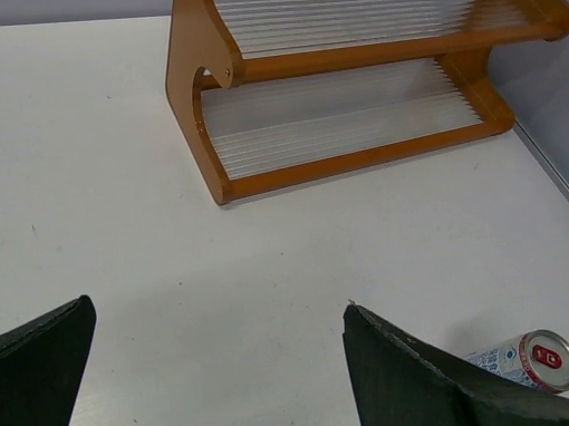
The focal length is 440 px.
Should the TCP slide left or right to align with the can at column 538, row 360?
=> right
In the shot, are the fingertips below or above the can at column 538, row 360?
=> above
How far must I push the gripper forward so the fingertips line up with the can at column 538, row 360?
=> 3.4 inches
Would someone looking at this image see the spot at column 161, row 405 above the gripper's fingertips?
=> no
